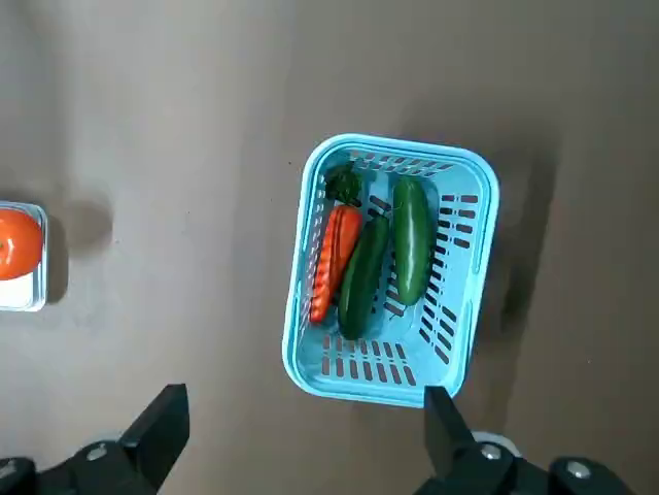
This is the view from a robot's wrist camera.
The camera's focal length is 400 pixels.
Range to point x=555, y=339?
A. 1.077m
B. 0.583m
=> B.
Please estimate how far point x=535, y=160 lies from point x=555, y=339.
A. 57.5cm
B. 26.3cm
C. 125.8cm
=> B.
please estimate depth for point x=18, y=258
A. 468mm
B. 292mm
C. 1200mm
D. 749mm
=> A.
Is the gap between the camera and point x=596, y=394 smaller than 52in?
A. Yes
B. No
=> A.
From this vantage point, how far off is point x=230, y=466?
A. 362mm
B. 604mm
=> B.
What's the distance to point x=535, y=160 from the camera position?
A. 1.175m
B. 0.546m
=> B.
